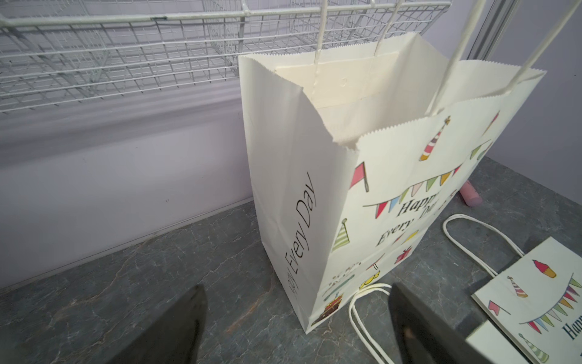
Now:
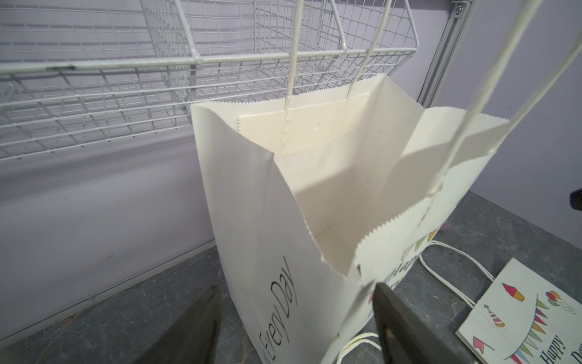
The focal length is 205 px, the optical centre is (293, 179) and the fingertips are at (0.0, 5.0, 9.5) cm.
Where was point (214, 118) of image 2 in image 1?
[256, 65]
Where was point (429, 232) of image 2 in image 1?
[442, 174]
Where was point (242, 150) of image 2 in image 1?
[278, 89]
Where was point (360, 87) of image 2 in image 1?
[389, 45]
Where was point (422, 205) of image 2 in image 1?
[422, 124]
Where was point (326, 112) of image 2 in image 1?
[353, 68]
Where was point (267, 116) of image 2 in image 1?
[299, 68]
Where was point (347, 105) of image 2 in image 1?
[375, 63]
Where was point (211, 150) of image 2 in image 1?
[255, 95]
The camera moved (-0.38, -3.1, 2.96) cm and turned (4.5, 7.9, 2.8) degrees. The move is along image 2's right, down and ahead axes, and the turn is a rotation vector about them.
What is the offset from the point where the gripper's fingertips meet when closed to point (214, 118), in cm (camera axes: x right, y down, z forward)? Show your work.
Match in image 1: (256, 65)
Lens distortion: small, but non-square pixels can throw off triangulation
Depth by eye ≈ 12.0 cm
Right of the camera ≈ -4.6 cm
Down from the camera ≈ -3.3 cm
Offset = (right, down, depth) - fingertips = (-4.6, -3.3, 12.0) - (0.0, 5.0, 9.5) = (-4.6, -8.3, 2.5) cm
Between the fingers? no
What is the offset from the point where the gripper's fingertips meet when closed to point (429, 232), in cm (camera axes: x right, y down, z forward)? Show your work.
Match in image 1: (442, 174)
Lens distortion: small
With the camera's turn undone = (442, 174) rotated by (-4.5, -7.9, -2.8) degrees = (402, 184)
Parallax in y = 184 - 232 = -48 px
Pixels from centre = 184 - 179 = 5 px
Depth = (focal length × move down - pixels from centre × move ahead) / parallax = (205 × (-3.1) - 5 × 2.96) / (-48) = (-635.5 - 14.8) / (-48) = -650.3 / (-48) = 13.5 cm
Right of the camera ≈ 9.0 cm
Down from the camera ≈ 3.3 cm
Offset = (right, down, depth) - fingertips = (9.0, 3.3, 13.5) - (0.0, 5.0, 9.5) = (9.0, -1.7, 4.0) cm
Between the fingers? no
